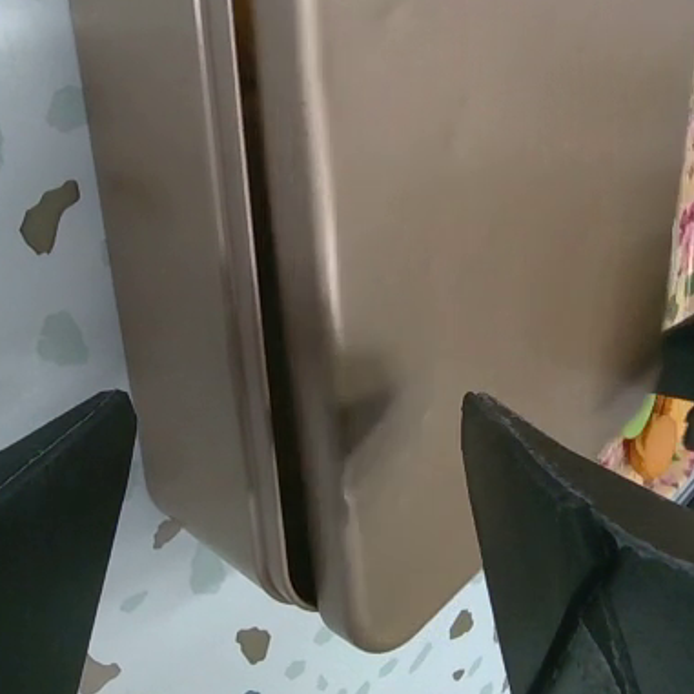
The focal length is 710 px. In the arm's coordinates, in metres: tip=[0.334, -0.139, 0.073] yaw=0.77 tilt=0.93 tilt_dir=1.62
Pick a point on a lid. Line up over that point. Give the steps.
Lid: pixel (478, 13)
Spot straight below the gripper: (294, 405)
Error right in the picture ≈ 0.037 m
Error up in the picture ≈ 0.080 m
Picture right, in the arm's axes = (cos(yaw), sin(yaw)) = (cos(0.77), sin(0.77)) = (0.718, 0.696)
Picture up, in the arm's axes = (-sin(yaw), cos(yaw)) = (-0.696, 0.718)
Move = error right × picture right + error up × picture up = 0.037 × (0.718, 0.696) + 0.080 × (-0.696, 0.718) = (-0.029, 0.083) m
New position = tip + move = (0.334, -0.139) + (-0.029, 0.083) = (0.305, -0.056) m
Length of the move = √((-0.029)² + 0.083²) = 0.088 m
Lined up already (within 0.02 m)? 0.088 ≥ 0.02, so no
